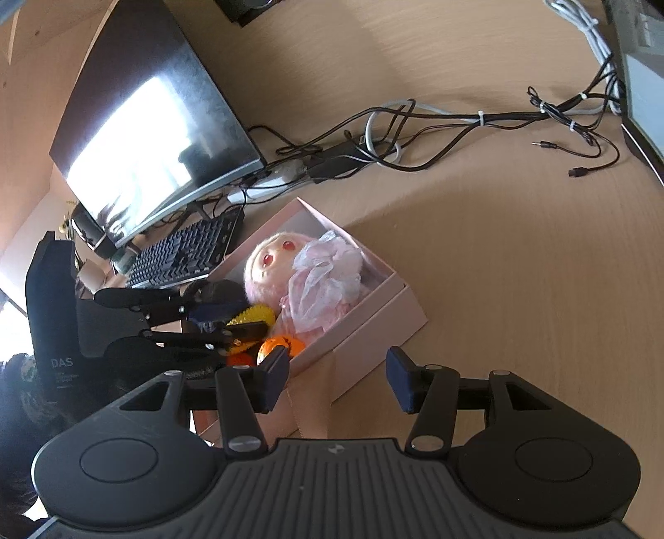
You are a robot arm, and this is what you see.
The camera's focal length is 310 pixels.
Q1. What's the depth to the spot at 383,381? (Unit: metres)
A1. It's roughly 0.233 metres from the lens.

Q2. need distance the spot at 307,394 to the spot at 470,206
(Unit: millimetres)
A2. About 245 millimetres, straight-line.

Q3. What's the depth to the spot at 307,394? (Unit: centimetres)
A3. The spot at 307,394 sits about 19.5 centimetres away.

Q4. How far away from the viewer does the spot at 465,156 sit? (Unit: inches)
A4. Approximately 14.0 inches.

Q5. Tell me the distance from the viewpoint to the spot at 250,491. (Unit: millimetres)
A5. It's about 42 millimetres away.

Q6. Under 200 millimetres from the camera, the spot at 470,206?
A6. nope

